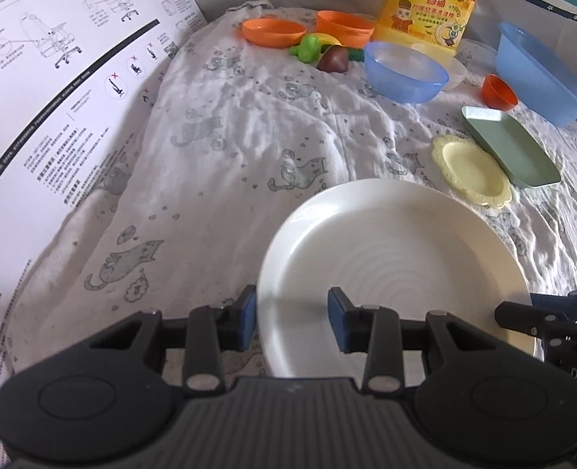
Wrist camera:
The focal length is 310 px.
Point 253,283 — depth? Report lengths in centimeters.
roughly 18.5 cm
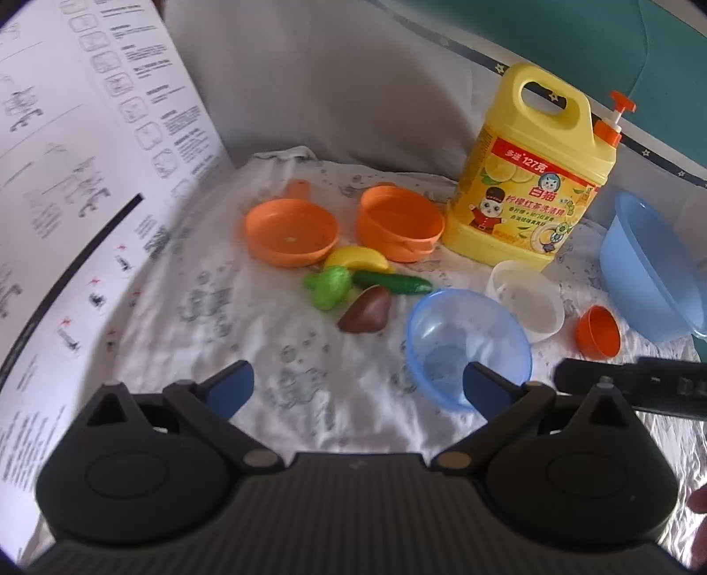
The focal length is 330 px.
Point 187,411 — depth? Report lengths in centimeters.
roughly 7.5 cm
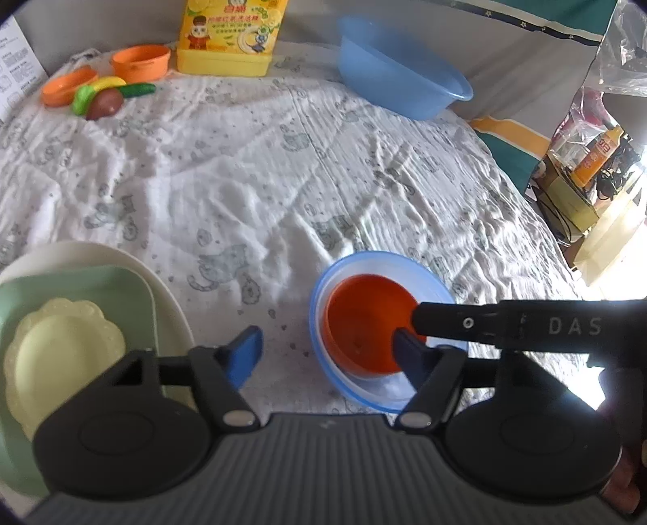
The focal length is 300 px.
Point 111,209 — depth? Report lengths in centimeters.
roughly 19.5 cm
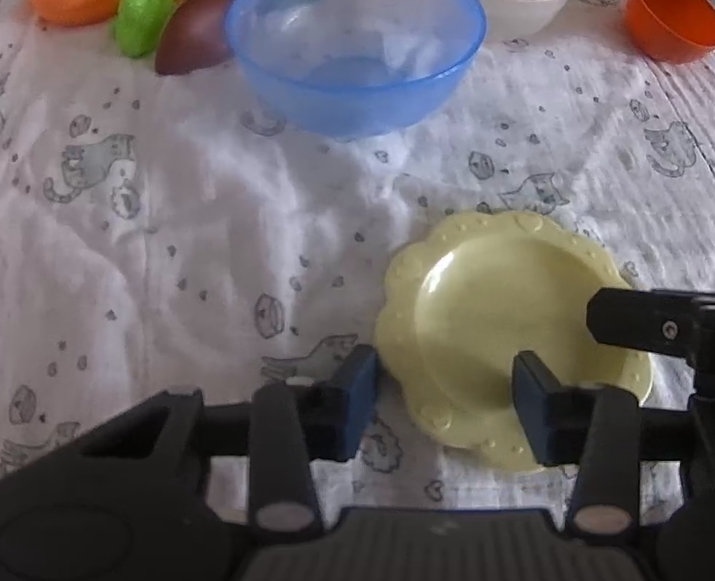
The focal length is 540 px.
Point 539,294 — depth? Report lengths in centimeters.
roughly 17.7 cm
